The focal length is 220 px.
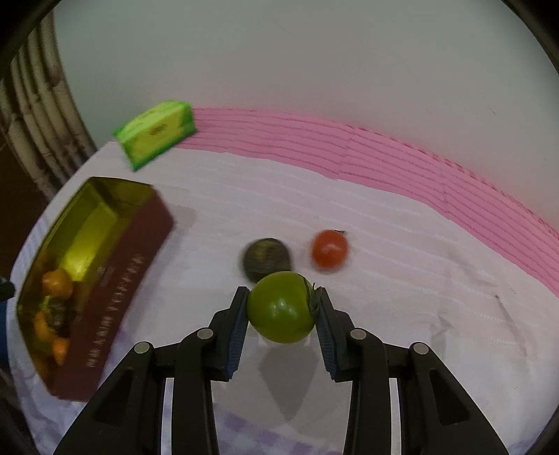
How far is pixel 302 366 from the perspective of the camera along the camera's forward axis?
0.447 ft

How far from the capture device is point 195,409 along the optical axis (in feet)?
0.134

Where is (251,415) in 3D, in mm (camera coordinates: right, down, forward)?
(-22, 127, 115)

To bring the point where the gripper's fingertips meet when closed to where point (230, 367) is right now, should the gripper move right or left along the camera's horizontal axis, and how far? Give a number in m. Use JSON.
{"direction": "left", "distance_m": 0.020}

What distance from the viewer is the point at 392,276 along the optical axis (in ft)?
0.560

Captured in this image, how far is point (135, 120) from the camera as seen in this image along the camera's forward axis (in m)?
0.264

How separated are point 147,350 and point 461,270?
25.8 centimetres

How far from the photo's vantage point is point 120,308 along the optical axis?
0.150m

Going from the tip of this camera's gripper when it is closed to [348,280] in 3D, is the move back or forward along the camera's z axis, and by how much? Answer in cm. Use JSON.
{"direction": "forward", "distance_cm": 4.3}

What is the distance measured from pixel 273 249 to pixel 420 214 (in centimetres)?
16.9

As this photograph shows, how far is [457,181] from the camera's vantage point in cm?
23.7

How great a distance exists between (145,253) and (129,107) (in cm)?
63.2

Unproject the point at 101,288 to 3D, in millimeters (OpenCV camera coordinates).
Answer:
(-149, 42, 127)

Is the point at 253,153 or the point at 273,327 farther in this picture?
the point at 253,153

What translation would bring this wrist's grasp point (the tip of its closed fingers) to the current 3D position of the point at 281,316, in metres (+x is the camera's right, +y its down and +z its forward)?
(-0.001, 0.000, -0.033)

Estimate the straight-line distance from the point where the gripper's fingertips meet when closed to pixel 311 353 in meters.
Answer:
0.054

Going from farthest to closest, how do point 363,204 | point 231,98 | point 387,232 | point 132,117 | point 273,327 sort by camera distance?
point 132,117 → point 231,98 → point 363,204 → point 387,232 → point 273,327

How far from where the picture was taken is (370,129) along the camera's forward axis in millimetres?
301

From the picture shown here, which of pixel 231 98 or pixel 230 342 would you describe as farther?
pixel 231 98

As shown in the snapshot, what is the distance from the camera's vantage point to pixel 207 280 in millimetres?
177

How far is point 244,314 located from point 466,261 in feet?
0.746

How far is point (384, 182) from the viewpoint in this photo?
0.770 feet

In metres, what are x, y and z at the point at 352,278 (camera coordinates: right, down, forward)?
(0.059, 0.034, 0.173)

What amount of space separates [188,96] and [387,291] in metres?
0.527

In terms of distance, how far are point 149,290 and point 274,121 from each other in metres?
0.311

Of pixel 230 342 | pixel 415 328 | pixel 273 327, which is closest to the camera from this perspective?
pixel 230 342

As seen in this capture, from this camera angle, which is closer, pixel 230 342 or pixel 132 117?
pixel 230 342
